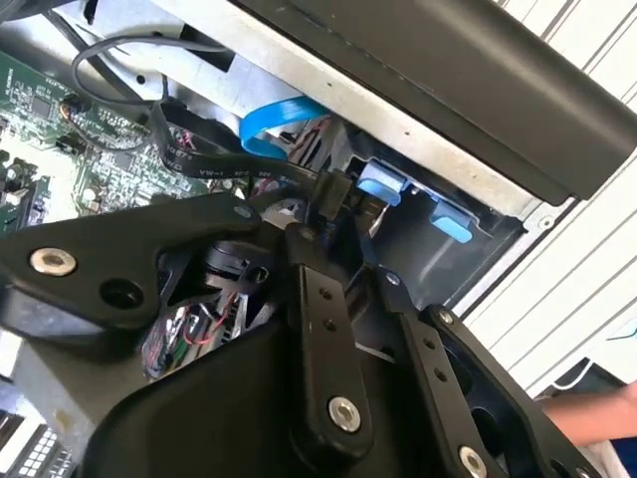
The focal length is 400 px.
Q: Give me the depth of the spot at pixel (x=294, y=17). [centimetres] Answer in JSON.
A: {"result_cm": 10.8}
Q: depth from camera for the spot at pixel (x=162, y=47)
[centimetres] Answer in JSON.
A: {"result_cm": 17.5}
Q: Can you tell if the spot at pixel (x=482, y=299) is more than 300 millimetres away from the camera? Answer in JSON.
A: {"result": false}
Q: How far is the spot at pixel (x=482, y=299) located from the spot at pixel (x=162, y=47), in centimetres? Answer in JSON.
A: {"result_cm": 17.5}
